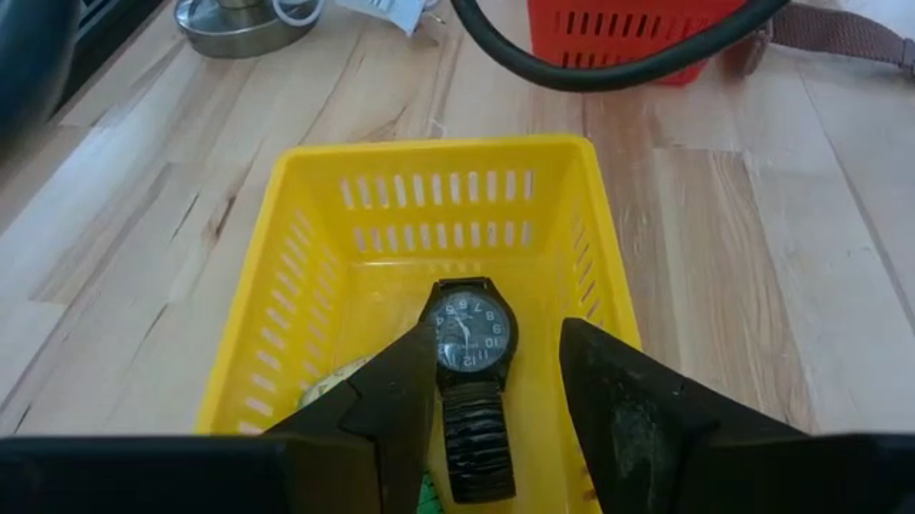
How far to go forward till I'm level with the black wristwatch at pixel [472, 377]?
39 mm
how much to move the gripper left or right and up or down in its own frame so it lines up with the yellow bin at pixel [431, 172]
21 mm left, 28 mm up
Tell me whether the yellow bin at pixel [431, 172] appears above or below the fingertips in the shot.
Above
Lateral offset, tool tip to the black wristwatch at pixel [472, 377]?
6 mm left
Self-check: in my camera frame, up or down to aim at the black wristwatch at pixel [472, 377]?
Down
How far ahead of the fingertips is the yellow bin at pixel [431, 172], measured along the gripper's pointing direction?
78 mm
